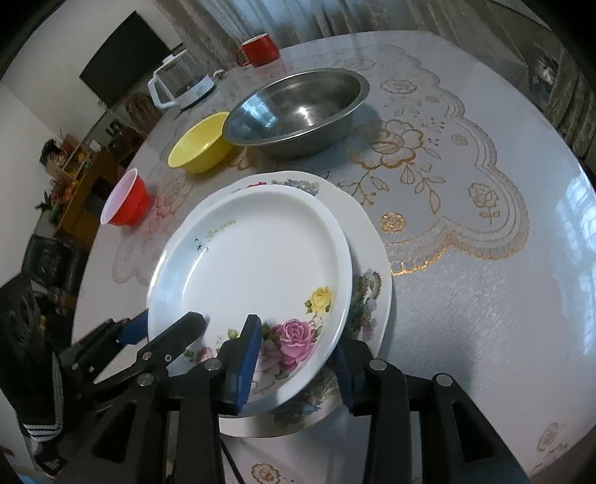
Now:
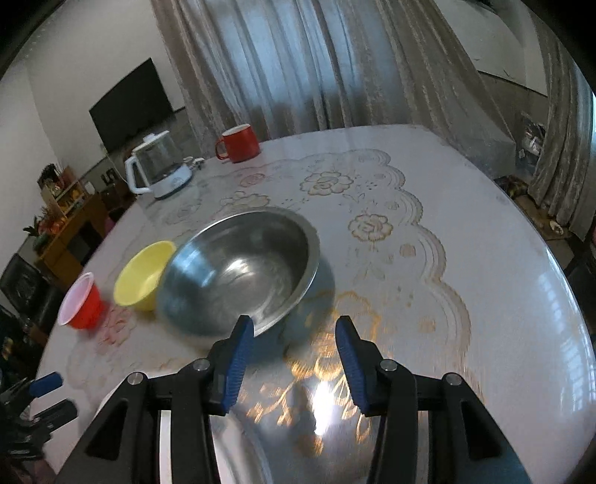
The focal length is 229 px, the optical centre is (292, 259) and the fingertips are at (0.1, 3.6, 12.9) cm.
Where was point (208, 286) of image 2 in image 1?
[271, 127]
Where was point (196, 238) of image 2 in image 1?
[259, 92]
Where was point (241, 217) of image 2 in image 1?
[301, 76]
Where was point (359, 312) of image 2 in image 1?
[405, 130]
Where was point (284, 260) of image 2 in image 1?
[338, 106]
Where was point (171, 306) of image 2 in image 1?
[245, 131]
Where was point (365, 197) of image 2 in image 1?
[389, 71]
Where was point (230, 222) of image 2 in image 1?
[290, 80]
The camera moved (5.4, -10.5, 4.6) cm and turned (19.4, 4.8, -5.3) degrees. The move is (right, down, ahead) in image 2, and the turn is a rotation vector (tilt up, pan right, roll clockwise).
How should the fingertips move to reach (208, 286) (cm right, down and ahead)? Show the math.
Match in image 1: (271, 127)
Lens distortion: too large to triangulate
Estimated depth ≈ 25.5 cm
Right of the camera ≈ -9.9 cm
Down from the camera ≈ 3.1 cm
Offset = (right, down, depth) - fingertips = (-9.9, 3.1, 25.5) - (0.1, 3.6, 12.9) = (-10.0, -0.5, 12.6) cm
Is that point where the fingertips would close? no
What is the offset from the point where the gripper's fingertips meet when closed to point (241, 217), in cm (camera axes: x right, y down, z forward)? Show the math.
Match in image 1: (301, 76)
Lens distortion: too large to triangulate
Estimated depth ≈ 26.4 cm
Right of the camera ≈ -6.0 cm
Down from the camera ≈ -5.0 cm
Offset = (right, down, depth) - fingertips = (-6.0, -5.0, 26.4) - (0.1, 3.6, 12.9) = (-6.1, -8.6, 13.5) cm
Is that point where the fingertips would close? no
